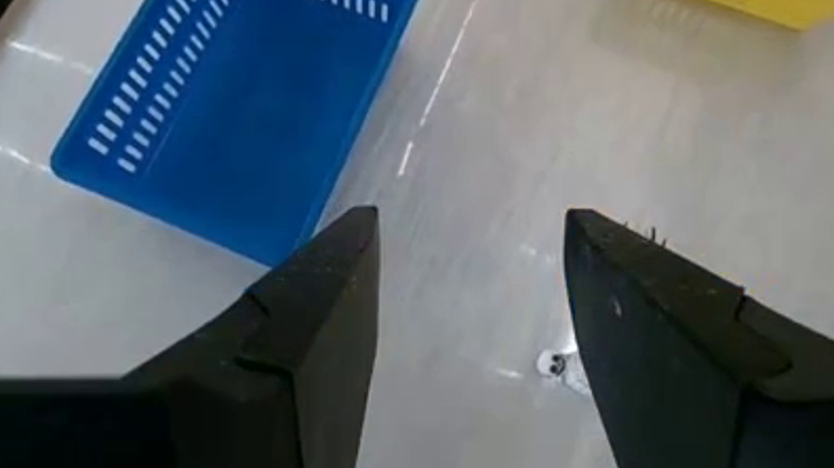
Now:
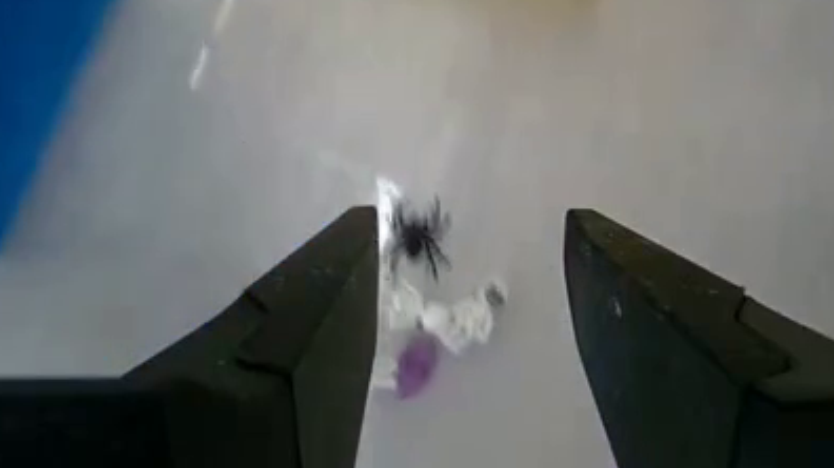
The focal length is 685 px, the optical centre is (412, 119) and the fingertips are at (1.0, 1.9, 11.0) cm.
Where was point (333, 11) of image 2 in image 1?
[555, 66]
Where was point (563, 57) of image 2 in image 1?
[769, 104]
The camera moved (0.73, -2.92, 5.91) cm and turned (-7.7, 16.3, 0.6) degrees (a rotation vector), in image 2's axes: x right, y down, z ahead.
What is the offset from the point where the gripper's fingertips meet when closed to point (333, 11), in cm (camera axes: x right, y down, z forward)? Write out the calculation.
Match in image 1: (555, 66)
Lens distortion: small
Corrected for the turn = (555, 66) rotated by (7.7, -16.3, -0.6) degrees = (357, -27)
Parallax in y = -27 − 11 = -38 px
Pixels from centre = -27 − 119 = -146 px
Depth = (focal length × move down − pixels from centre × move ahead) / parallax = (685 × (-2.92) − (-146) × 5.91) / (-38) = (-2000.2 − (-862.86)) / (-38) = -1137.34 / (-38) = 29.9 cm
Right of the camera = (x − centre x) × depth / focal length = (333 − 412) × 29.9 / 685 = -3.4 cm
Down from the camera = (y − centre y) × depth / focal length = (11 − 119) × 29.9 / 685 = -4.7 cm
From the fingertips = (right, down, depth) − fingertips = (-3.4, -4.7, 29.9) − (1.0, 1.9, 11.0) = (-4.4, -6.6, 18.9) cm
Between the fingers? no
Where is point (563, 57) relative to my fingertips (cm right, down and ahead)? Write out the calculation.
Match in image 1: (769, 104)
Lens distortion: small
Corrected for the turn = (769, 104) rotated by (7.7, -16.3, -0.6) degrees = (550, 14)
Parallax in y = 14 − 57 = -43 px
Pixels from centre = 14 − 119 = -105 px
Depth = (focal length × move down − pixels from centre × move ahead) / parallax = (685 × (-2.92) − (-105) × 5.91) / (-43) = (-2000.2 − (-620.55)) / (-43) = -1379.65 / (-43) = 32.1 cm
Right of the camera = (x − centre x) × depth / focal length = (563 − 412) × 32.1 / 685 = 7.1 cm
Down from the camera = (y − centre y) × depth / focal length = (57 − 119) × 32.1 / 685 = -2.9 cm
From the fingertips = (right, down, depth) − fingertips = (7.1, -2.9, 32.1) − (1.0, 1.9, 11.0) = (6.1, -4.8, 21.1) cm
Between the fingers? no
